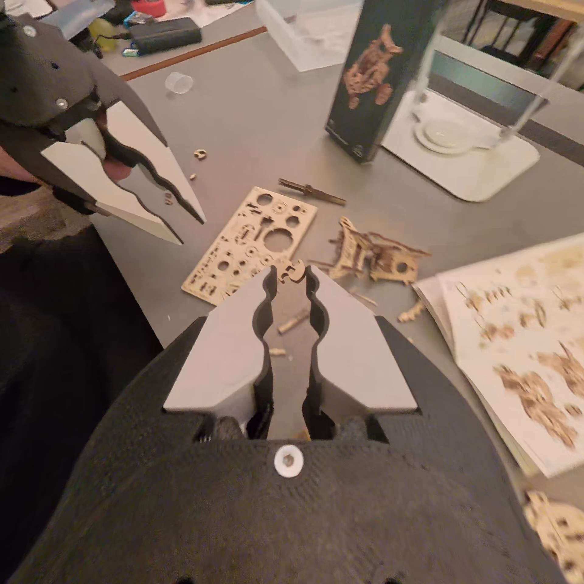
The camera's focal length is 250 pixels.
The range from the camera to the open instruction booklet @ (512,341) is 233 mm.
Relative to the camera, the partly built wooden model @ (376,255) sits at a depth of 267 mm.
In the comparison between the dark kit box @ (366,82) and the point at (453,422), the closer to the camera is the point at (453,422).
As for the point at (308,136) and the point at (113,144), the farther away is the point at (308,136).
